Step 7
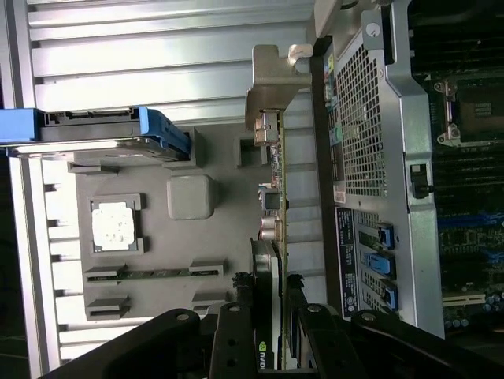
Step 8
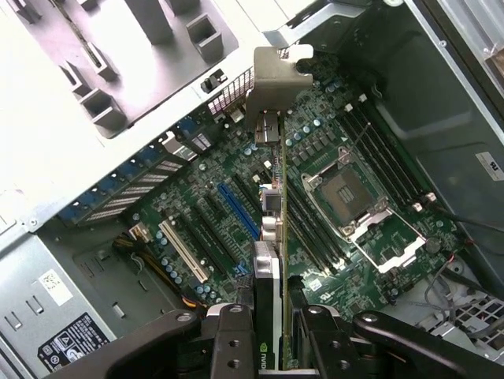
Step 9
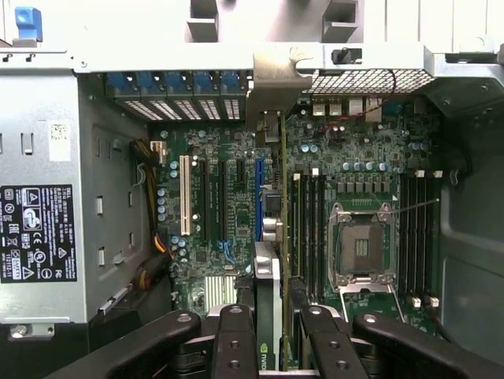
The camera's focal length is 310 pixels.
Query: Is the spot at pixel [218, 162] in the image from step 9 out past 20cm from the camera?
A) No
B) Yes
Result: B
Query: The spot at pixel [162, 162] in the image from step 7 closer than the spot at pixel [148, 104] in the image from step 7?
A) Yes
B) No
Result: A
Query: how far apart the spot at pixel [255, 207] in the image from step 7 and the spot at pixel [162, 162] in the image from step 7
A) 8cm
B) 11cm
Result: B
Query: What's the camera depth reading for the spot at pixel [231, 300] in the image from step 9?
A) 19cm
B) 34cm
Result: B
